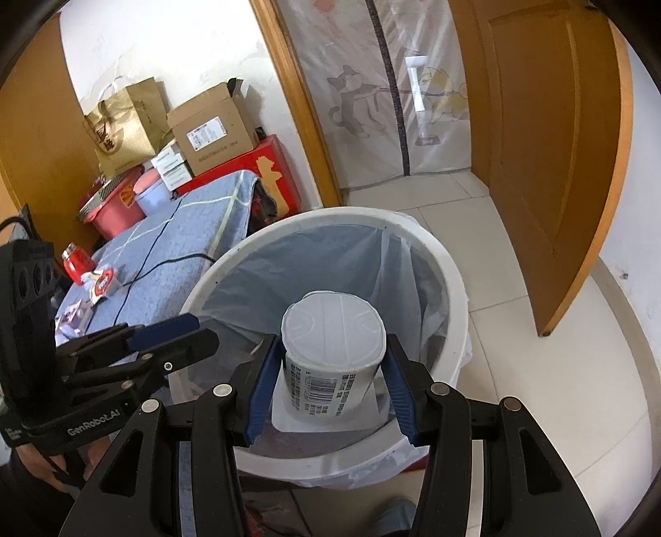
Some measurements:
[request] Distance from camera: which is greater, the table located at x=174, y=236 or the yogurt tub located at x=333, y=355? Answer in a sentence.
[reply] The table is farther.
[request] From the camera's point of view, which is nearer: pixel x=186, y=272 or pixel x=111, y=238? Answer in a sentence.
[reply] Pixel x=186, y=272 is closer.
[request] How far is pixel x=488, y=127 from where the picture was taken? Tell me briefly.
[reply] Estimated at 81.8 centimetres.
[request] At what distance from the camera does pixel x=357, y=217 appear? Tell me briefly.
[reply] About 24.5 centimetres from the camera.
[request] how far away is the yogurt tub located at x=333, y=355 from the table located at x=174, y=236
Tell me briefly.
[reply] About 35.1 centimetres, straight-line.
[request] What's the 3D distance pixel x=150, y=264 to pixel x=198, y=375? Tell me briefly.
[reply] Somewhere around 22.4 centimetres.
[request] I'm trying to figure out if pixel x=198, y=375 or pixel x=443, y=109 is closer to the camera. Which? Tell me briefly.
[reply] Pixel x=198, y=375, it seems.
